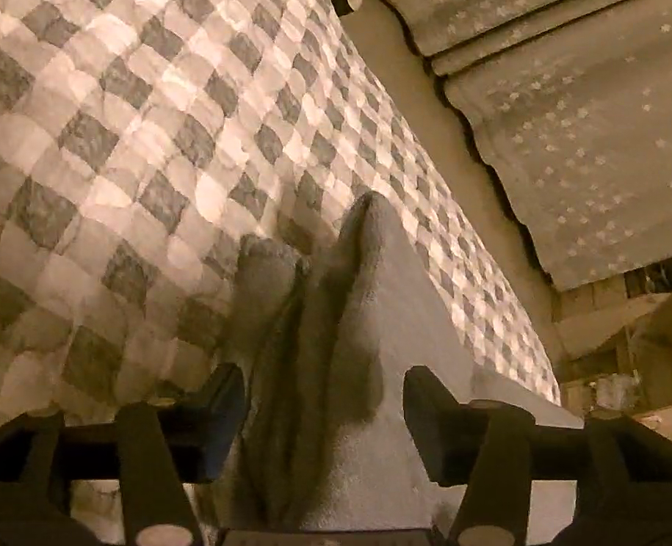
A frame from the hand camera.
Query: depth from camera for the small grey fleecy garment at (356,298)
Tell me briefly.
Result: Roughly 18.0 cm.
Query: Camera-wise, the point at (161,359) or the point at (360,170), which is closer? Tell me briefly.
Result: It's the point at (161,359).
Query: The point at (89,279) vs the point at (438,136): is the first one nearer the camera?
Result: yes
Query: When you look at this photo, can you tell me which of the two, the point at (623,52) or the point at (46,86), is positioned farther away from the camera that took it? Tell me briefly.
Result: The point at (623,52) sits farther back.
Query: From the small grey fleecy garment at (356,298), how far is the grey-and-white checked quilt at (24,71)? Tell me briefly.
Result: Close to 13.0 cm.
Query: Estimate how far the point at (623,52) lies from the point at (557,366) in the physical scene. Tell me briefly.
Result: It comes to 134.8 cm.
